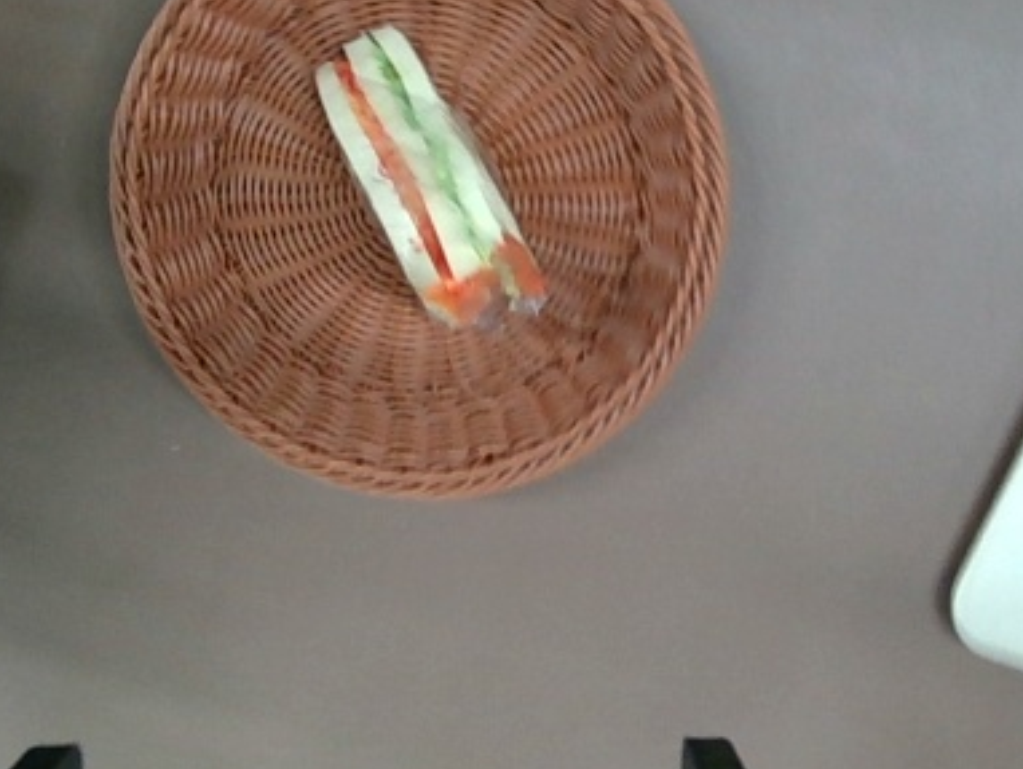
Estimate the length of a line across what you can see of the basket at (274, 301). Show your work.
True size ≈ 28.9 cm
Opposite edges: (113, 187), (724, 187)
Size in pixels = 724 - 113 = 611 px
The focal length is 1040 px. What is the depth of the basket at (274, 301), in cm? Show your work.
Depth = focal length · true size / size in pixels = 1040 · 28.9 / 611 = 49.2 cm
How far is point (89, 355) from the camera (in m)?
0.572
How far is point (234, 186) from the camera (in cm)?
53.2
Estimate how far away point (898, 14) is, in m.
0.523
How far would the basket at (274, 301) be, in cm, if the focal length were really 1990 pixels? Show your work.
Depth = focal length · true size / size in pixels = 1990 · 28.9 / 611 = 94.1 cm
